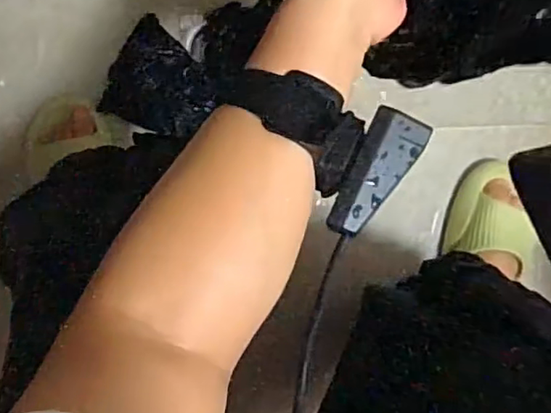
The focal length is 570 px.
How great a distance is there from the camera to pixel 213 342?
0.275m

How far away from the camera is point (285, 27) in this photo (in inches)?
11.99

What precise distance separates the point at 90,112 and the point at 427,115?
0.454 meters

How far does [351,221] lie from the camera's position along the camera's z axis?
314mm

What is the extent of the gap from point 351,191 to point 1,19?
0.577 metres

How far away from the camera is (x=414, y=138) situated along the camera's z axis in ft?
1.053

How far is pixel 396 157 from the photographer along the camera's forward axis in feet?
1.046

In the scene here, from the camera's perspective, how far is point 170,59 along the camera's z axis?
0.695 m

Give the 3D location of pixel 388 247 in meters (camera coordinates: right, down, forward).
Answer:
(0.146, 0.054, 0.861)

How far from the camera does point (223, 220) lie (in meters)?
0.278

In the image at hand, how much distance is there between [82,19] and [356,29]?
0.468 m

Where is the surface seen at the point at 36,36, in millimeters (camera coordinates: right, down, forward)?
(-307, -220, 673)

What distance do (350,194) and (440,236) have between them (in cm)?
57.0

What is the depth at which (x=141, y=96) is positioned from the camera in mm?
697

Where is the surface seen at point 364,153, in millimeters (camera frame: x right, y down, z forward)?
(43, -29, 316)

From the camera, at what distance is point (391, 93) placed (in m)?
0.813

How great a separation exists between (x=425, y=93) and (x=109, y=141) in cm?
42.8

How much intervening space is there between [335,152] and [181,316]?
0.120 meters
